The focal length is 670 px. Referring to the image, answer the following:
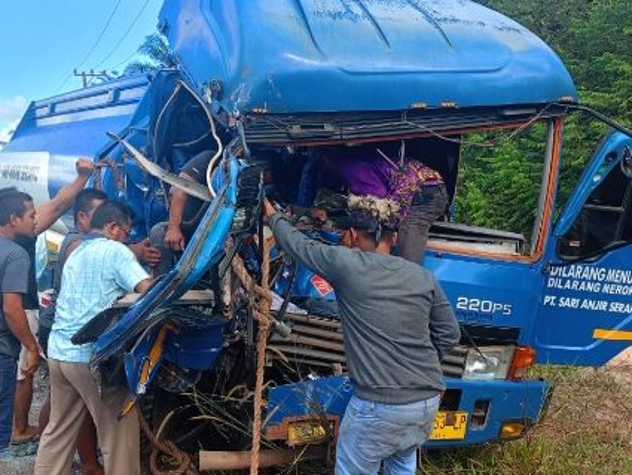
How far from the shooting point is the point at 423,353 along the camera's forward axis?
9.00 ft

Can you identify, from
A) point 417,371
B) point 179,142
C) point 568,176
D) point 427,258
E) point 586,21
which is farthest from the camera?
point 586,21

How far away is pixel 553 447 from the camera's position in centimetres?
396

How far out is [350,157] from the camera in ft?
11.3

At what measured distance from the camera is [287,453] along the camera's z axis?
3327 mm

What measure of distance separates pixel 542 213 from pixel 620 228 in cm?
38

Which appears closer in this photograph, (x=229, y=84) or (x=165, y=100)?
(x=229, y=84)

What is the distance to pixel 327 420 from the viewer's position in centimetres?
312

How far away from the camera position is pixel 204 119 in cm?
389

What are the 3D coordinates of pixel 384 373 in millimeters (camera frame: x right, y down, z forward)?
(264, 527, 2670)

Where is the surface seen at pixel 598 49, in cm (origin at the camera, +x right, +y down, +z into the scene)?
(481, -320, 1172)

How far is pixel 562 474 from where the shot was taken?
3.66 m

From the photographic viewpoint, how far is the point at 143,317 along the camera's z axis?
2820 mm

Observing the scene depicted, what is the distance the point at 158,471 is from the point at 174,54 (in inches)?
93.5

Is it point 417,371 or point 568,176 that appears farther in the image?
point 568,176

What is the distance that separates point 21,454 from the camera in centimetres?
426

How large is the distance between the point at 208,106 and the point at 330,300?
1108mm

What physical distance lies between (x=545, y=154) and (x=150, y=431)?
8.66 ft

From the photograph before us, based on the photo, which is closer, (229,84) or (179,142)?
(229,84)

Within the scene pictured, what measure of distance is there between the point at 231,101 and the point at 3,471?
2.73 meters

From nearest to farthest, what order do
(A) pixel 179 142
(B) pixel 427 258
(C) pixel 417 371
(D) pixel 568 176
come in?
1. (C) pixel 417 371
2. (B) pixel 427 258
3. (A) pixel 179 142
4. (D) pixel 568 176

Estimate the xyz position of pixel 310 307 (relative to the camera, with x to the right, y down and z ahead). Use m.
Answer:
(-0.03, 0.34, 3.29)

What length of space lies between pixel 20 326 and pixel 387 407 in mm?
2061
